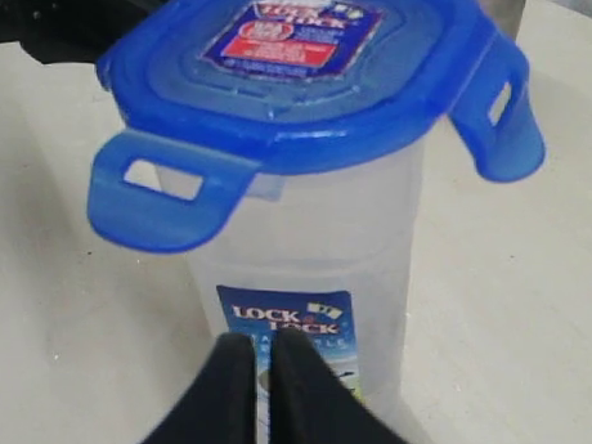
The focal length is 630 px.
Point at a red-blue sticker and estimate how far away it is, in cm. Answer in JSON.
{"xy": [286, 36], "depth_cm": 15.6}
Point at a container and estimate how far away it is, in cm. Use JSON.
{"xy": [281, 93], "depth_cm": 13.9}
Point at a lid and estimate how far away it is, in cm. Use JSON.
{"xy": [306, 64], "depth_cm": 14.6}
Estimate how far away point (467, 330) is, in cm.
30.5
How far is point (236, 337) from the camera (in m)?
0.11
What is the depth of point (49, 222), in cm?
40.6
